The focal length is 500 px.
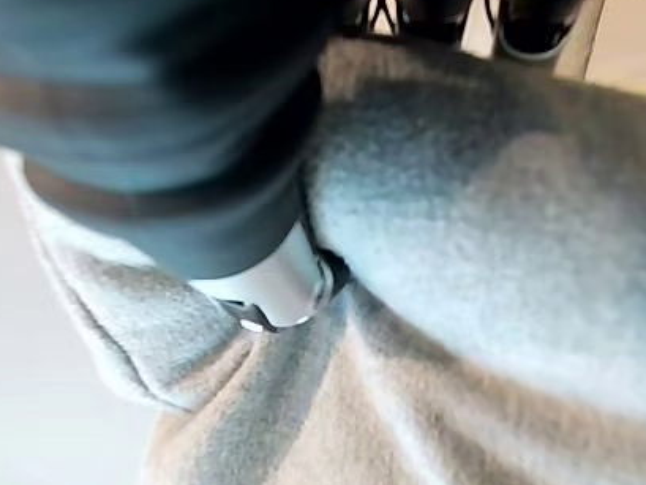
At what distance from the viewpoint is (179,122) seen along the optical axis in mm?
57

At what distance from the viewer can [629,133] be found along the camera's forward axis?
7.3cm

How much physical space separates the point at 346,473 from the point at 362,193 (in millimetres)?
59

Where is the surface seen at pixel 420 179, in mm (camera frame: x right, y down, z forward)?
(16, -11, 83)

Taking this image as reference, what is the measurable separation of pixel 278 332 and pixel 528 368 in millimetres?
52

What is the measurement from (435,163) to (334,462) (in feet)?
0.218

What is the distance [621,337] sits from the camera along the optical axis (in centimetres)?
8.1

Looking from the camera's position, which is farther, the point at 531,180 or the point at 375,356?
the point at 375,356

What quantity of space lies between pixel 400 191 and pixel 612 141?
32mm

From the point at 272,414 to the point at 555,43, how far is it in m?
0.103

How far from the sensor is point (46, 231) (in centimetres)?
9.3

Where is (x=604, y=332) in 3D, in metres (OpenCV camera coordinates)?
(0.046, 0.015, 0.082)

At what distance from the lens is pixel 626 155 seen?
7.3 centimetres

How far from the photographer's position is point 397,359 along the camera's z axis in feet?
0.318

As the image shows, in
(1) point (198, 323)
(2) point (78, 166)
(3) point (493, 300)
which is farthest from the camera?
(1) point (198, 323)

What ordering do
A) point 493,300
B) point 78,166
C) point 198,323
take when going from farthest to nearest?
point 198,323 > point 493,300 > point 78,166

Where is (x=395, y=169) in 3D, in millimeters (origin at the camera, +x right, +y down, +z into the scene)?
(12, -12, 84)

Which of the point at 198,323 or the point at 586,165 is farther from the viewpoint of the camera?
the point at 198,323

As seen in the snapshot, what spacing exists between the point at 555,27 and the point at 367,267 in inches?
2.47

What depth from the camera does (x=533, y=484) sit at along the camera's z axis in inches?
3.31

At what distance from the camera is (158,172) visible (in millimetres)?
65

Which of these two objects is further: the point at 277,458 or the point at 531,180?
the point at 277,458

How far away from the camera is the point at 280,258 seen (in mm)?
92
